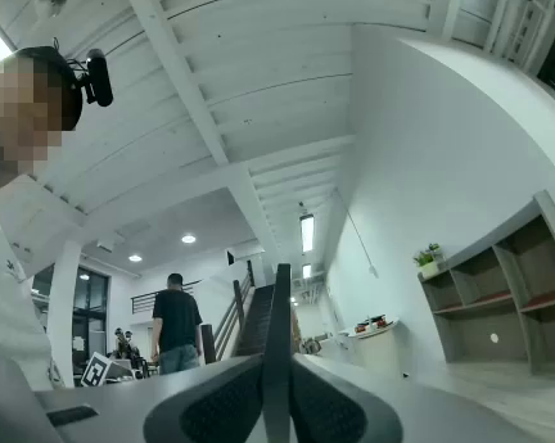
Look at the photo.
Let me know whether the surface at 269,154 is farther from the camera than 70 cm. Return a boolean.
True
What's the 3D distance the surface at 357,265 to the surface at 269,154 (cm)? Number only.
182.3
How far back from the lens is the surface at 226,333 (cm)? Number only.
340.1
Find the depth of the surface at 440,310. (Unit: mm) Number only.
862
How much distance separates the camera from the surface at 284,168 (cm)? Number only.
214.8
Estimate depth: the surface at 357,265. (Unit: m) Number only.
2.468
